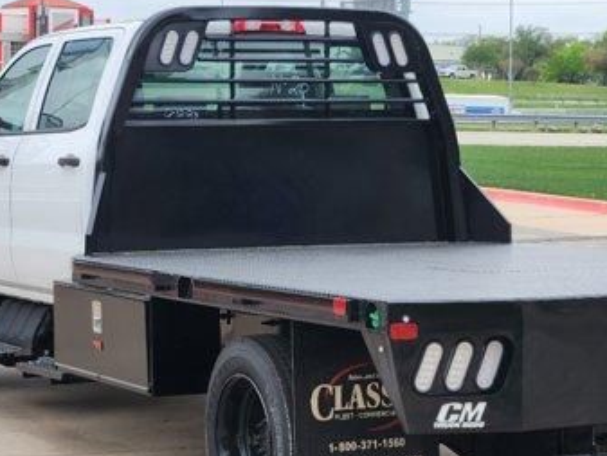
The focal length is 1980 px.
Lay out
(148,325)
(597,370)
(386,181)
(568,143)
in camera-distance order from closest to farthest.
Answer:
(597,370), (148,325), (386,181), (568,143)

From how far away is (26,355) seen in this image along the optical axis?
10.6m

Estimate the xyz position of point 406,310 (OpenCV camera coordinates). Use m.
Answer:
(0.34, 0.28, 6.64)

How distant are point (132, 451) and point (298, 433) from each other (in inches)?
113

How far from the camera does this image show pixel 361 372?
733 cm

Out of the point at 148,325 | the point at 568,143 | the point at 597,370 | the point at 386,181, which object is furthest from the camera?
the point at 568,143

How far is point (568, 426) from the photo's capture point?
6.92m

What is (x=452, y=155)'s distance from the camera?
33.6 feet

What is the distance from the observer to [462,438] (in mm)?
7546

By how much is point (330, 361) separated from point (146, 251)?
2.42 metres

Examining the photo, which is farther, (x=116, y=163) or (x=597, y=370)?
(x=116, y=163)

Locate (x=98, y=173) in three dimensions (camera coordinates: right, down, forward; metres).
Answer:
(-0.98, -0.26, 9.54)

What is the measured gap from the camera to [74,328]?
9268mm

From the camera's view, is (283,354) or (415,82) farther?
(415,82)

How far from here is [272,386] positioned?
7382 millimetres

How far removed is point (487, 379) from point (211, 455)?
5.49ft

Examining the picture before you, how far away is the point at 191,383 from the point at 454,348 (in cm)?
208

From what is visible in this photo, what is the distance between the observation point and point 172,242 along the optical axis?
31.6 ft

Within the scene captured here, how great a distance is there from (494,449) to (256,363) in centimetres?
97

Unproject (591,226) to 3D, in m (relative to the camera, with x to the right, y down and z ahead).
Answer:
(3.52, -0.02, 24.09)

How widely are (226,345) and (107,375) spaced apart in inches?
38.2

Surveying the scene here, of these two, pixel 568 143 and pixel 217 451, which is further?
pixel 568 143

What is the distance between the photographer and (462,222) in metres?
10.2
